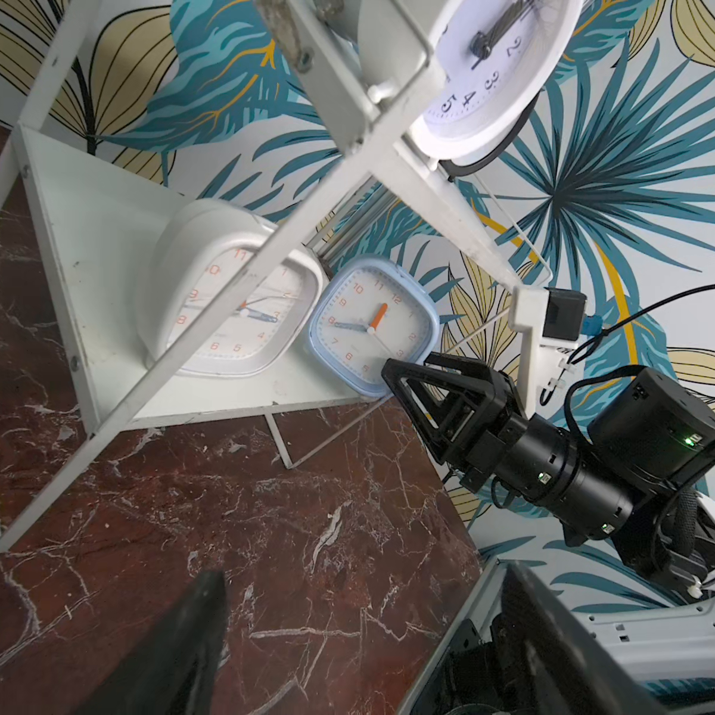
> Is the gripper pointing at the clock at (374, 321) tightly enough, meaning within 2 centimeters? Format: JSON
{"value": false}
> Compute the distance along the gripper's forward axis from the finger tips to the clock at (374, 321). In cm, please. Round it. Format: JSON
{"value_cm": 25}
